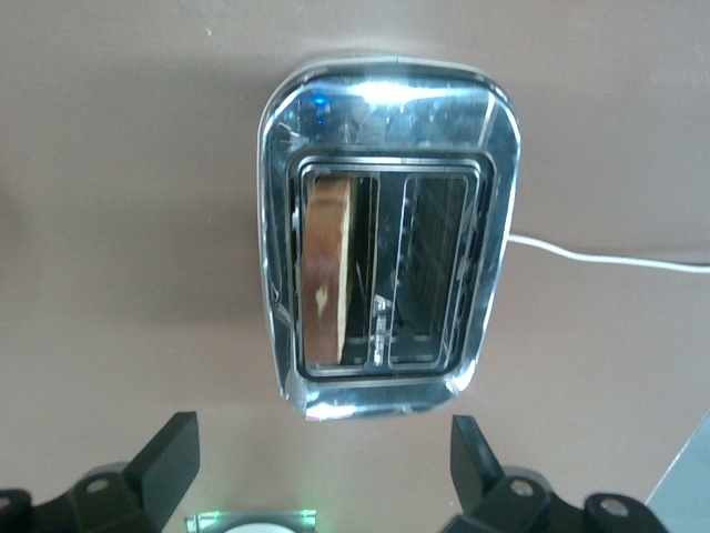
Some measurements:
**Estimate the real-world distance between the surface at 156,359 and the brown-crusted bread slice at pixel 328,269. Measure in inches. Reply in plain English.**
The distance of the surface at 156,359 from the brown-crusted bread slice at pixel 328,269 is about 14.8 in.

**Let me know the depth of the surface at 348,182. Measure in inches. Reply in plain English.**
The surface at 348,182 sits 9.7 in from the camera.

**What distance separates the brown-crusted bread slice at pixel 328,269 from the camera? Measure in inches. Reply in plain English.**
The camera sees the brown-crusted bread slice at pixel 328,269 at a depth of 8.6 in.

**Checking: how far is the surface at 347,118 from my camera right now? Measure in inches. Reply in plain English.**
The surface at 347,118 is at a depth of 9.0 in.

**Note to self: check how much farther the surface at 156,359 is from the camera than the surface at 587,99. Measure in inches. Reply in plain English.**
The depth gap between the surface at 587,99 and the farther surface at 156,359 is 3.5 in.

**With the surface at 503,245 as zero, what's the depth of the surface at 134,299? Measure in inches. Reply in plain English.**
The surface at 134,299 is more remote from the camera than the surface at 503,245 by 7.4 in.

**Quick check: how far is the surface at 203,177 from the surface at 587,99? Measure in inches. Reply in plain English.**
Measured in 3D, the distance from the surface at 203,177 to the surface at 587,99 is 14.9 in.

**Tell me the distance from the viewpoint to the surface at 203,177. Measure in inches. Reply in plain English.**
Along the camera's viewing axis, the surface at 203,177 is 16.2 in out.

